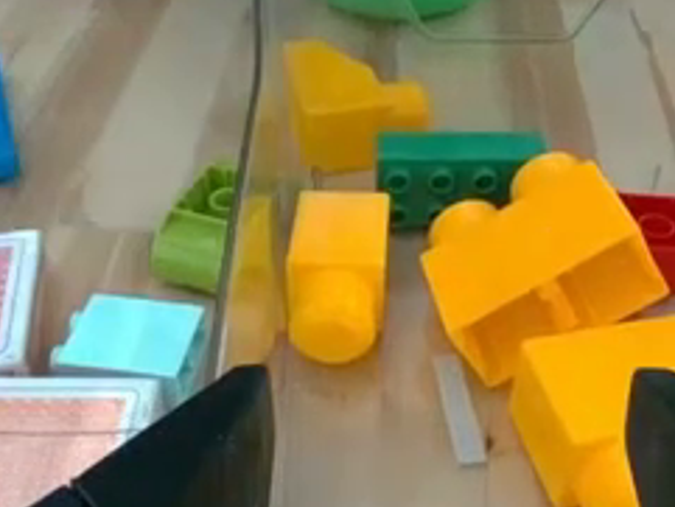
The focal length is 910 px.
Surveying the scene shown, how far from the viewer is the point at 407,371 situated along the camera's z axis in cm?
29.9

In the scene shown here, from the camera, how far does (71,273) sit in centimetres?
33.9

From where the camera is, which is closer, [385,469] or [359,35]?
[385,469]

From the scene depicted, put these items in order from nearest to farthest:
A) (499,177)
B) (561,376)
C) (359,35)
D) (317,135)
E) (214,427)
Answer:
(214,427) → (561,376) → (499,177) → (317,135) → (359,35)

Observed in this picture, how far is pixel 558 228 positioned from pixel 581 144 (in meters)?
0.140

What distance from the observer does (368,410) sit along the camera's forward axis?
287 mm

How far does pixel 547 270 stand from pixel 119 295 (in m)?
0.152

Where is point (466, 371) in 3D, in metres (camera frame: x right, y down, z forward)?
(0.043, 0.039, 0.297)

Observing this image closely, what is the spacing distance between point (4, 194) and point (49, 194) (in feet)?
0.060

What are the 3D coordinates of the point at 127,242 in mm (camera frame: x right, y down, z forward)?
(-80, -4, 353)

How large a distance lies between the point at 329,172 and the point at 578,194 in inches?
4.99

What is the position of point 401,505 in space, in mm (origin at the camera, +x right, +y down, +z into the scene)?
(19, 72, 260)

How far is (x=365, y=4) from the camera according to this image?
491mm

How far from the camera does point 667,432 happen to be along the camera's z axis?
9.1 cm

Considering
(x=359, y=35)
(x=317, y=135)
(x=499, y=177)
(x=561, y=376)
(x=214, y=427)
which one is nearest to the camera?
(x=214, y=427)

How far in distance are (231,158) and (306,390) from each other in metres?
0.139

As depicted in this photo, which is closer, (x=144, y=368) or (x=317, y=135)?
(x=144, y=368)

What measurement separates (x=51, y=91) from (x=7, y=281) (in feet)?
0.530

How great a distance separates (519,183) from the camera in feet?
1.020

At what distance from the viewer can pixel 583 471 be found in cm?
23.5

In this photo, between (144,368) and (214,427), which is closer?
(214,427)

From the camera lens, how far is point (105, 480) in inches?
2.92

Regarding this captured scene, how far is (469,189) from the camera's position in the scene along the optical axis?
1.090 feet
